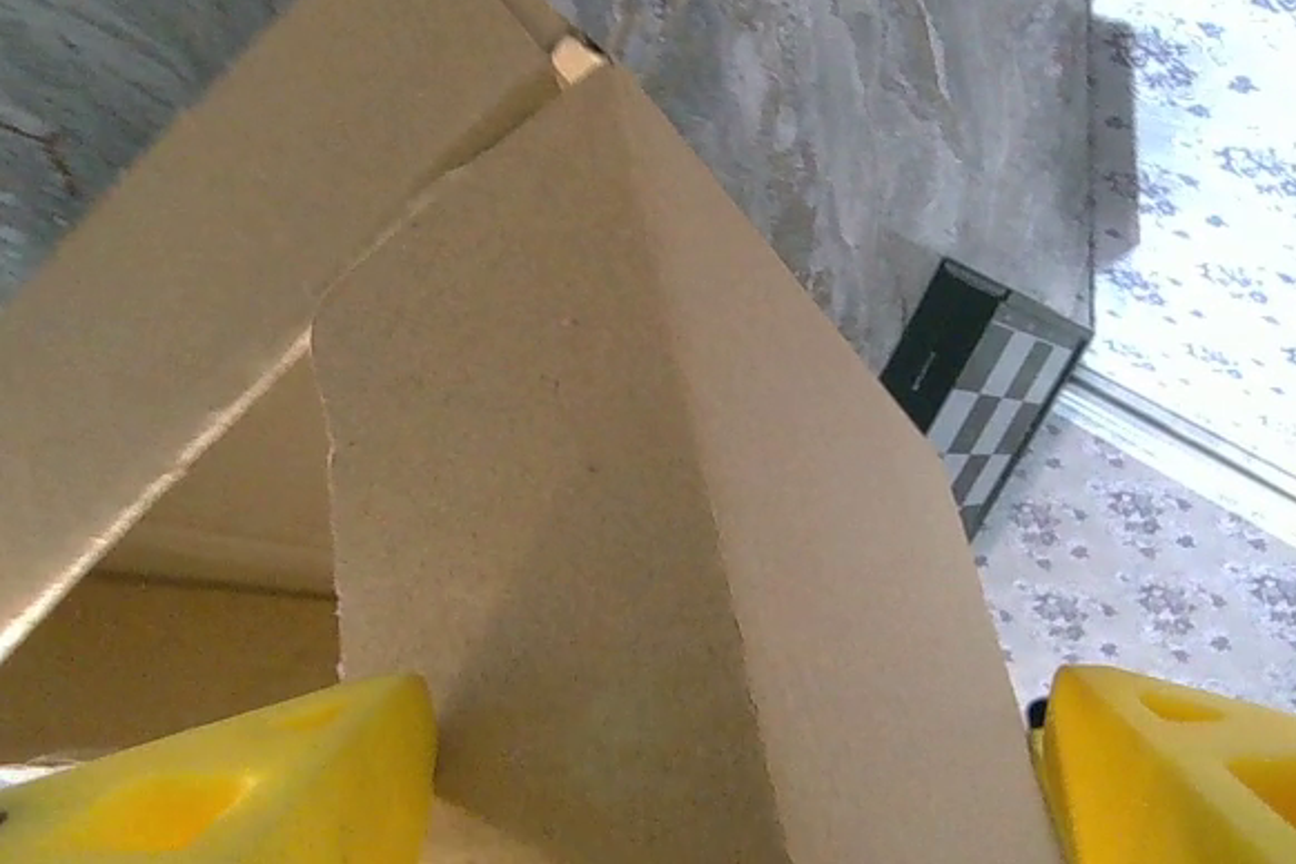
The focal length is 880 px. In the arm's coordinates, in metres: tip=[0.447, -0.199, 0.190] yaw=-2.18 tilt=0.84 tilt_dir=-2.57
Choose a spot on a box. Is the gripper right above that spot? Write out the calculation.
Box: at (417, 359)
Where the gripper would land: (152, 180)
Gap right in the picture ~ -0.002 m
Gap up in the picture ~ 0.020 m, after correcting for the viewing angle (in raw pixels, the point is below the landing spot)
Picture right, in the arm's axes = (cos(yaw), sin(yaw)) = (cos(-2.18), sin(-2.18)) = (-0.572, -0.820)
Picture up, in the arm's axes = (-sin(yaw), cos(yaw)) = (0.820, -0.572)
Move = gap right * picture right + gap up * picture up = -0.002 * (-0.572, -0.820) + 0.020 * (0.820, -0.572) = (0.018, -0.010) m
New position = tip + move = (0.447, -0.199) + (0.018, -0.010) = (0.465, -0.209) m
Length of the move = sqrt(0.018**2 + (-0.010)**2) = 0.021 m
Lined up (within 0.02 m)? 0.021 >= 0.02, so no
